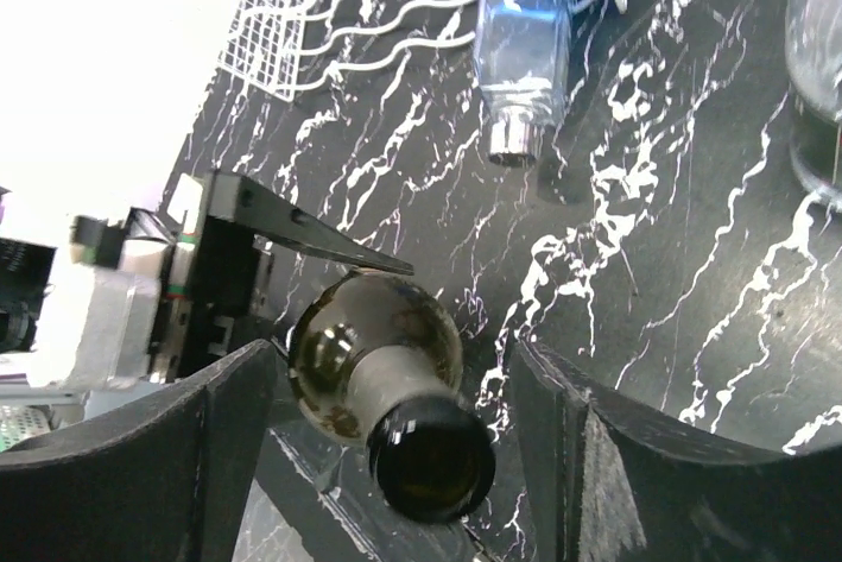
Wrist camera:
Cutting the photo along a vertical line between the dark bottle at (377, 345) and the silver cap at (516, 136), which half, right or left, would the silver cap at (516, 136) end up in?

right

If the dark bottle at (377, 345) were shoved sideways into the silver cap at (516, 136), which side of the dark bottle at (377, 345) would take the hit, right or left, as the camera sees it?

right

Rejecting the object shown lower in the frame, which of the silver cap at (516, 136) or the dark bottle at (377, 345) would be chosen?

the silver cap

